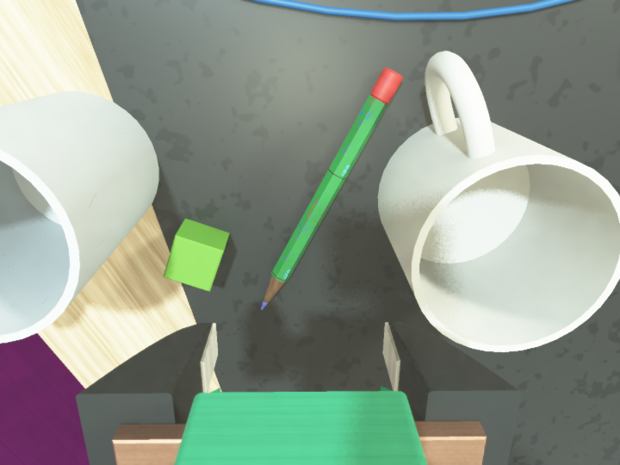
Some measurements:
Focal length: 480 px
[request] What's the distance to the pencil at column 334, row 179 from the camera position? [cm]
[reply] 23.8 cm
[request] Point column 614, row 203 or the block at column 195, row 254: which one is nearer the camera?
[reply] point column 614, row 203
[request] What's the depth of the mug at column 501, row 228 in this frame? [cm]
[reply] 25.7 cm
[request] Is point column 618, row 235 more in the foreground than point column 432, row 246? (yes/no)
[reply] yes
[request] Point column 265, row 62 — depth? [cm]
[reply] 22.5 cm
[request] distance from camera to point column 608, row 391? [cm]
[reply] 30.7 cm
[request] Estimate the camera's range to point column 559, row 310. [cm]
[reply] 20.0 cm
[request] Point column 462, row 107 is how far from the camera? [cm]
[reply] 16.9 cm
